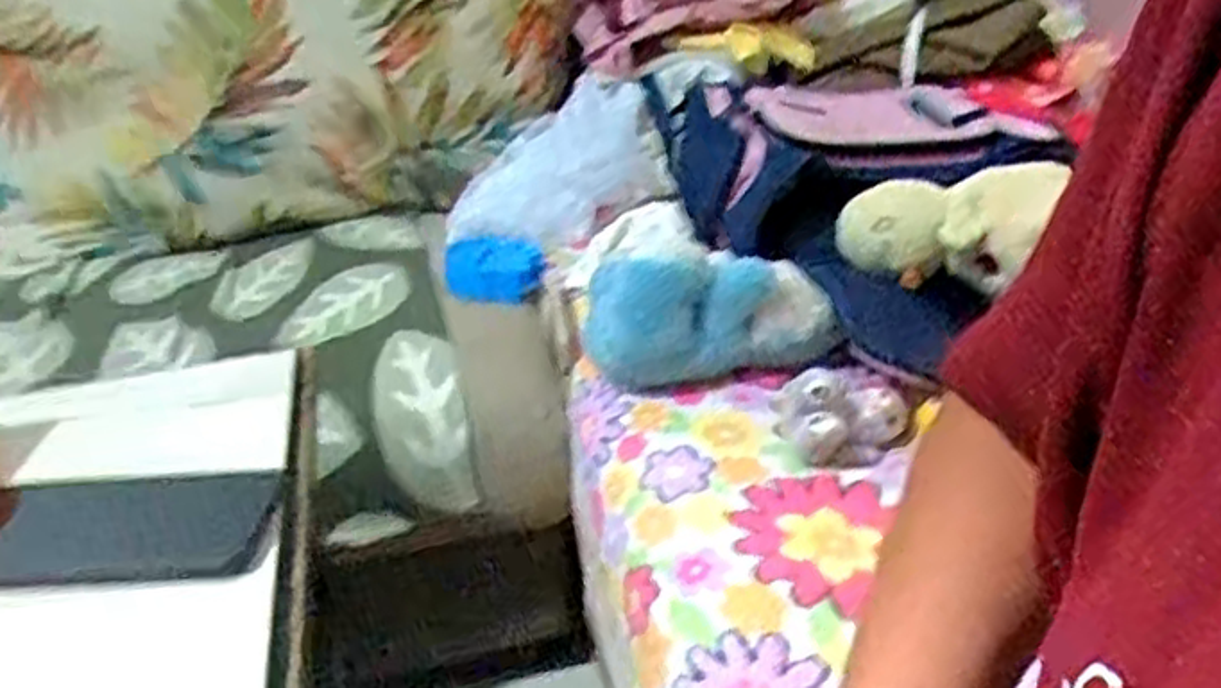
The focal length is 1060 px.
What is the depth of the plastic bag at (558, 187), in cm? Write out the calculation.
Endpoints: (443, 267), (651, 118)
Actual span ≈ 30.4 cm
Apparent span = sqrt((651 - 443)^2 + (267 - 118)^2) = 256 px
Distance from the camera = focal length * actual span / apparent span = 1060 * 30.4 / 256 = 125.9 cm
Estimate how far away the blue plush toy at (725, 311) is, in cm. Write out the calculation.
Endpoints: (580, 345), (833, 306)
Actual span ≈ 22.2 cm
Apparent span = sqrt((833 - 580)^2 + (345 - 306)^2) = 256 px
Distance from the camera = focal length * actual span / apparent span = 1060 * 22.2 / 256 = 91.9 cm
